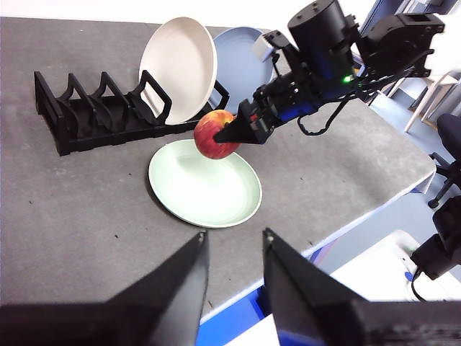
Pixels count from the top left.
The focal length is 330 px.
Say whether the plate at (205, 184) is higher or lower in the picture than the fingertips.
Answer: In the picture, the plate at (205, 184) appears higher than the fingertips.
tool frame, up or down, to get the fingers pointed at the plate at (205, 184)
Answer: It's down in the gripper's frame.
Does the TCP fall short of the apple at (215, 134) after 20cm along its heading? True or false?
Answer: True.
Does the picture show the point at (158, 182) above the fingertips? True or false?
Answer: True.
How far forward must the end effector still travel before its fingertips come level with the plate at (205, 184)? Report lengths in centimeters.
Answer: 41.7cm or so.
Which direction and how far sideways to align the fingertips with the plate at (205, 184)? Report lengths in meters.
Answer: Approximately 0.053m to the left.
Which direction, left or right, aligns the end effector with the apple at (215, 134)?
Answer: Looks like left.
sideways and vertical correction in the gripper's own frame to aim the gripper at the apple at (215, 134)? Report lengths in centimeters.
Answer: The gripper should go 3.2cm to the left and 4.8cm down.
